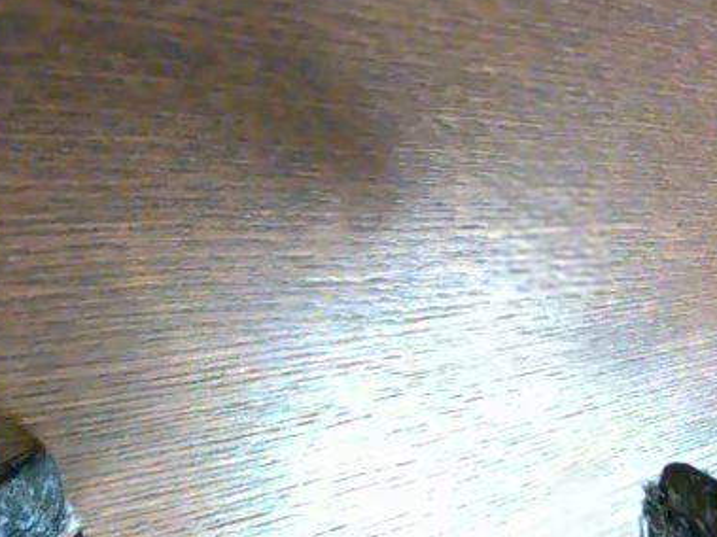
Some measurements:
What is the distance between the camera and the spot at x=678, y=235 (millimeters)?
149 millimeters
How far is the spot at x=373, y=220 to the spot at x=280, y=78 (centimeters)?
3 centimeters
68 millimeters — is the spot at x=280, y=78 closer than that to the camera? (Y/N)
N
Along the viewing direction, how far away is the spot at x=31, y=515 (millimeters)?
85 millimeters
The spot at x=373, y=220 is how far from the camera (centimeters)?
11 centimeters
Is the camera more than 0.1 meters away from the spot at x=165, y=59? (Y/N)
N
